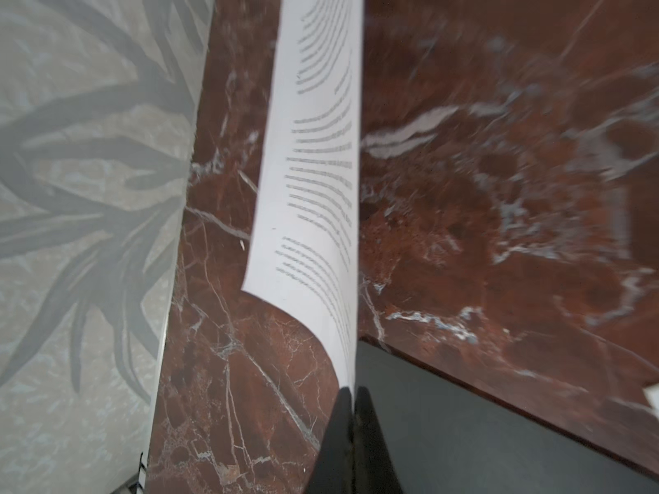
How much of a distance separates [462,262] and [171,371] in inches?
13.00

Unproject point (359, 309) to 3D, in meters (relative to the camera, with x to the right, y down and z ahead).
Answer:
(0.022, 0.041, 0.195)

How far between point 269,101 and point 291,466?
0.285m

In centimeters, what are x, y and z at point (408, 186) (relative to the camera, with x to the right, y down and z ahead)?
(5.1, -3.6, 17.3)

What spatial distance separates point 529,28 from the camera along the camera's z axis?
136 mm

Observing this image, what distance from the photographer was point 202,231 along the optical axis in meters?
0.294

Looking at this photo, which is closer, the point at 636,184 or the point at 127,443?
the point at 636,184

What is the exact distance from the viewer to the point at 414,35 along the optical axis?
0.560 feet

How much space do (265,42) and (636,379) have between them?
32.3cm

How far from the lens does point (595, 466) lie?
121mm

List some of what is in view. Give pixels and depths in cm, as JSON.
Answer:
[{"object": "lifted sheet", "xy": [315, 171], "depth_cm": 21.4}]

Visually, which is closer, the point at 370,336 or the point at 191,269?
the point at 370,336

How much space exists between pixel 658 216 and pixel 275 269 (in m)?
0.231

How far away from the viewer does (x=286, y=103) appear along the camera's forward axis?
0.230m

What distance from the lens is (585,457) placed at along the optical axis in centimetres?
12.3

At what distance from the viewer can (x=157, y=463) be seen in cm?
34.8

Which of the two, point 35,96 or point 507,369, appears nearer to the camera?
point 507,369

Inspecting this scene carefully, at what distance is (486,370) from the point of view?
0.149 meters
